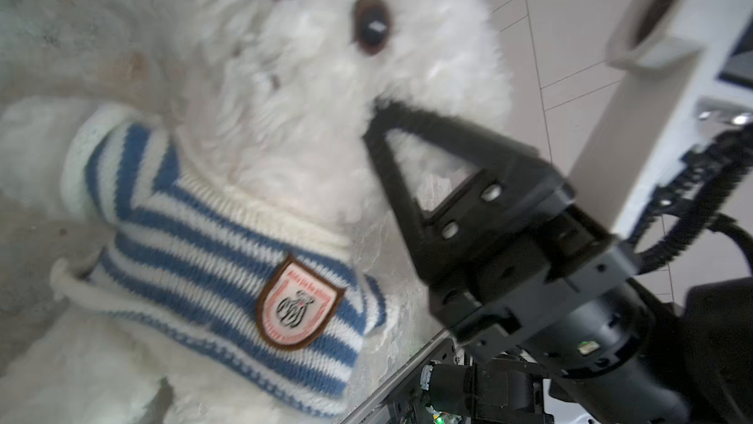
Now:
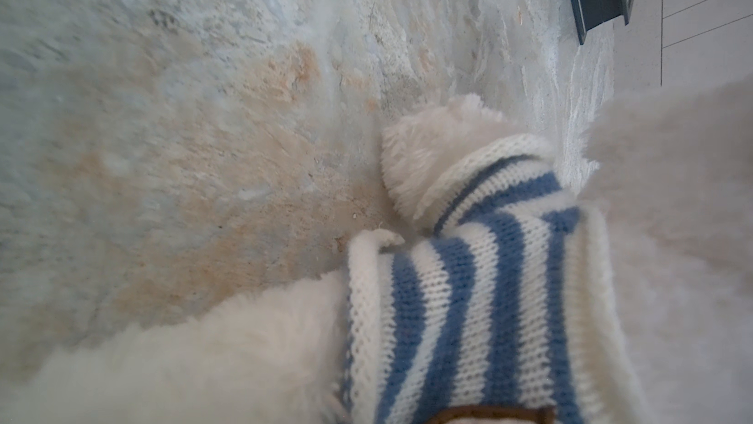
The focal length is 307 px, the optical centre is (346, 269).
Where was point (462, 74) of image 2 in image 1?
hidden
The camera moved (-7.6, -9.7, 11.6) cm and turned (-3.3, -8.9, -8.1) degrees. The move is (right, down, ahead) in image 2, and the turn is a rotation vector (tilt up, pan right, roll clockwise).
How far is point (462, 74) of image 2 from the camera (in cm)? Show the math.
In image 1: hidden, so can't triangulate
Depth by eye: about 18.2 cm
